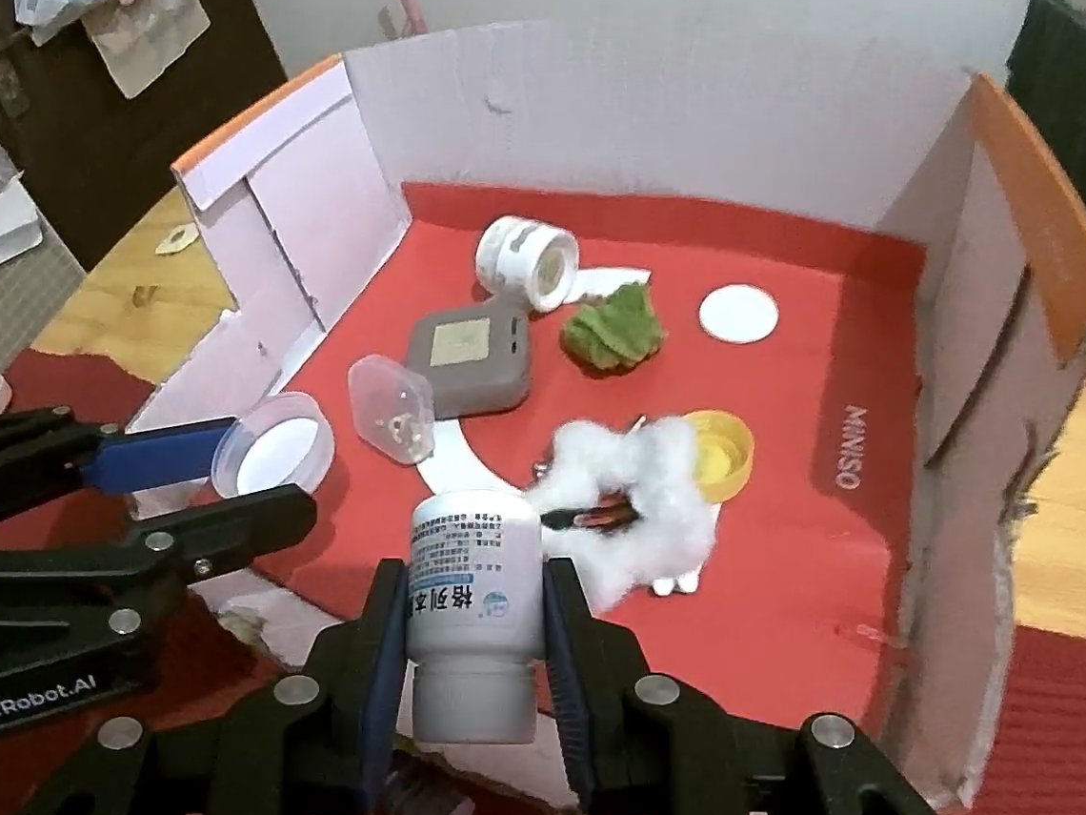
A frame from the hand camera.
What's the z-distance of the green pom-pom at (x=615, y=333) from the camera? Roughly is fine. Looks like 20 cm.
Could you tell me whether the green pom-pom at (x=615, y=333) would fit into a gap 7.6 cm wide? yes
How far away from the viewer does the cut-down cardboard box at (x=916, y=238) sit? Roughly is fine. About 17 cm from the camera.
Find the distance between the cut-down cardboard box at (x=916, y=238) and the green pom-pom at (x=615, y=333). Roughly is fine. Around 13 cm.
